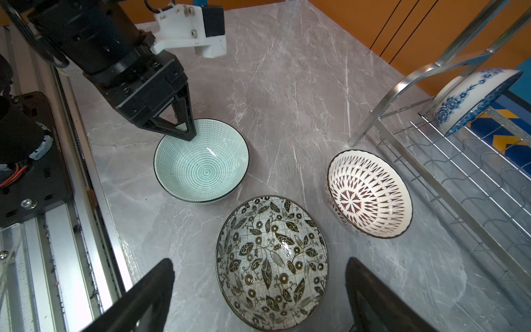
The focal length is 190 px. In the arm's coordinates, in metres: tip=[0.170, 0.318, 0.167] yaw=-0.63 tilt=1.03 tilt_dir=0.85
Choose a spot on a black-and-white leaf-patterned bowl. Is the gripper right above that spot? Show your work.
Black-and-white leaf-patterned bowl: at (267, 230)
Spot straight below the gripper: (243, 279)
Gap right in the image ≈ 0.030 m
Gap up in the image ≈ 0.054 m
Image right, in the arm's axes = (cos(yaw), sin(yaw)) = (cos(-0.63), sin(-0.63)) = (0.808, -0.589)
Image up, in the arm's axes = (-sin(yaw), cos(yaw)) = (0.589, 0.808)
Move = gap right × image right + gap up × image up = 0.030 × (0.808, -0.589) + 0.054 × (0.589, 0.808) = (0.056, 0.026) m
Target = tip + move = (0.170, 0.318) + (0.056, 0.026) = (0.226, 0.344) m
Distance to move = √(0.056² + 0.026²) = 0.062 m
Lined up (within 0.02 m)? 0.062 ≥ 0.02, so no
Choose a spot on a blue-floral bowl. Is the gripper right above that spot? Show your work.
Blue-floral bowl: at (474, 101)
Spot straight below the gripper: (243, 279)
Gap right in the image ≈ 0.340 m
Gap up in the image ≈ 0.222 m
Image right, in the arm's axes = (cos(yaw), sin(yaw)) = (cos(-0.63), sin(-0.63)) = (0.808, -0.589)
Image up, in the arm's axes = (-sin(yaw), cos(yaw)) = (0.589, 0.808)
Move = gap right × image right + gap up × image up = 0.340 × (0.808, -0.589) + 0.222 × (0.589, 0.808) = (0.405, -0.021) m
Target = tip + move = (0.170, 0.318) + (0.405, -0.021) = (0.575, 0.297) m
Distance to move = √(0.405² + (-0.021)²) = 0.406 m
Lined up (within 0.02 m)? 0.406 ≥ 0.02, so no
